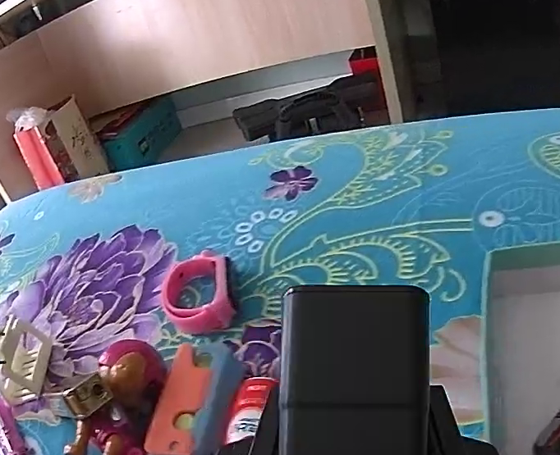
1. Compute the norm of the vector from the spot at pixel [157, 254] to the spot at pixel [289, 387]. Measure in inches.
11.9 inches
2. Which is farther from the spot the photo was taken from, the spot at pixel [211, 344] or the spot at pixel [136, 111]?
The spot at pixel [136, 111]
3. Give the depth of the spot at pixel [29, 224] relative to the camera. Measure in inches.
20.5 inches
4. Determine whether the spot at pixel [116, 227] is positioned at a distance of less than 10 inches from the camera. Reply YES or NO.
NO
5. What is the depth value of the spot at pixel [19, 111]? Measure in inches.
55.1 inches
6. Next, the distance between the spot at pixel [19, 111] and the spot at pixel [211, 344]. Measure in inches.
57.0 inches
